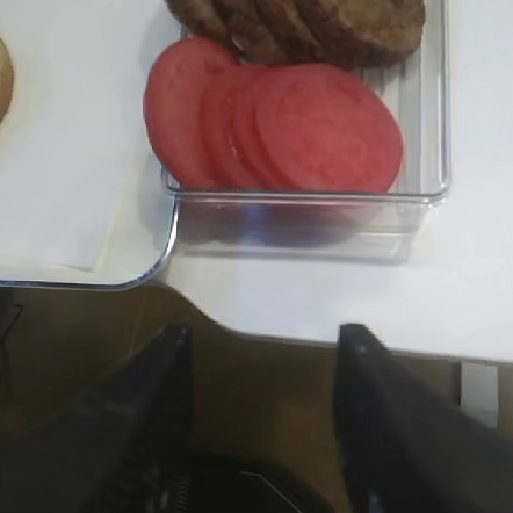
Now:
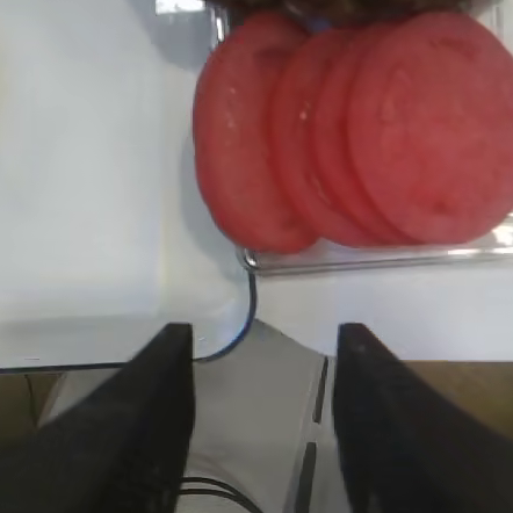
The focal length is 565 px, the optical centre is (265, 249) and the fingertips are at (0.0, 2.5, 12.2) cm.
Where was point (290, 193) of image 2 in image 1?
[210, 142]
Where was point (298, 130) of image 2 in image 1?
[223, 105]
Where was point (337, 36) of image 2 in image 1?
[263, 68]
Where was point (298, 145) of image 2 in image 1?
[222, 113]
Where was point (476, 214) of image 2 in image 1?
[351, 187]
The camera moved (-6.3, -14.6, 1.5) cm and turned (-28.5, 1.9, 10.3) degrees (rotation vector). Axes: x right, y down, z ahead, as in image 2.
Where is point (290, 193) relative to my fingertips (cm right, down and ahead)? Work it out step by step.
Match in image 1: (210, 142)
Lens distortion: small
With the camera's turn undone = (210, 142) rotated by (28.5, -1.9, -10.3) degrees = (120, -193)
Shift in y = -193 - 193 = -386 px
Pixels from centre = -193 - 249 = -442 px
Depth = (focal length * move down - pixels from centre * move ahead) / shift = (565 * (-14.6) - (-442) * 1.5) / (-386) = (-8249 - (-663)) / (-386) = -7586 / (-386) = 19.7 cm
Right of the camera = (x - centre x) * depth / focal length = (290 - 265) * 19.7 / 565 = 0.9 cm
Down from the camera = (y - centre y) * depth / focal length = (193 - 249) * 19.7 / 565 = -2.0 cm
From the fingertips = (right, down, depth) - fingertips = (0.9, -2.0, 19.7) - (0.0, 2.5, 12.2) = (0.9, -4.5, 7.5) cm
Would the fingertips close on that exact spot? no
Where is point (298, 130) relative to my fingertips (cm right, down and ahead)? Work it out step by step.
Match in image 1: (223, 105)
Lens distortion: small
With the camera's turn undone = (223, 105) rotated by (28.5, -1.9, -10.3) degrees = (123, -257)
Shift in y = -257 - 130 = -387 px
Pixels from centre = -257 - 249 = -506 px
Depth = (focal length * move down - pixels from centre * move ahead) / shift = (565 * (-14.6) - (-506) * 1.5) / (-387) = (-8249 - (-759)) / (-387) = -7490 / (-387) = 19.4 cm
Right of the camera = (x - centre x) * depth / focal length = (298 - 265) * 19.4 / 565 = 1.1 cm
Down from the camera = (y - centre y) * depth / focal length = (130 - 249) * 19.4 / 565 = -4.1 cm
From the fingertips = (right, down, depth) - fingertips = (1.1, -4.1, 19.4) - (0.0, 2.5, 12.2) = (1.1, -6.6, 7.2) cm
Would the fingertips close on that exact spot? no
